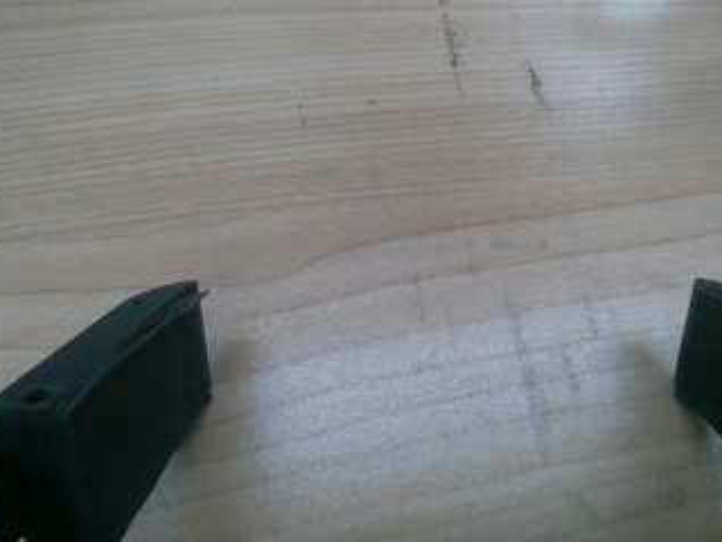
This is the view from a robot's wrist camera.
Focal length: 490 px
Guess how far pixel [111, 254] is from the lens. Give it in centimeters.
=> 12.2 cm
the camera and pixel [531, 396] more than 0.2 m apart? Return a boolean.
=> false
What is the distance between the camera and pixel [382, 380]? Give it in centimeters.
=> 10.5 cm
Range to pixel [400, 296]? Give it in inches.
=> 4.5 in
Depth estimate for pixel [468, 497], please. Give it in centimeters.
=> 9.4 cm
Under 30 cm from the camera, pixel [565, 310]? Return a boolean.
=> true
